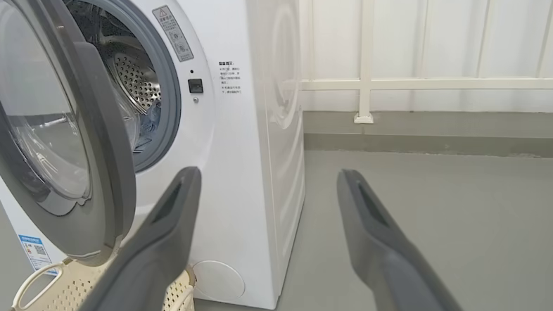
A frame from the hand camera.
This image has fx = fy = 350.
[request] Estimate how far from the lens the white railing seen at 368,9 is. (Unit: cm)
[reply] 108.6 centimetres
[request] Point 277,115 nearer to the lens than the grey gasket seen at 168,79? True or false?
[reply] false
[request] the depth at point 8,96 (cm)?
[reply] 55.9 centimetres
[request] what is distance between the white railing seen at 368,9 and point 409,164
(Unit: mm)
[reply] 531 millimetres
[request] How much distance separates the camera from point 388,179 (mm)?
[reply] 1109 millimetres
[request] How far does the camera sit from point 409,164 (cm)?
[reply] 118.5 centimetres
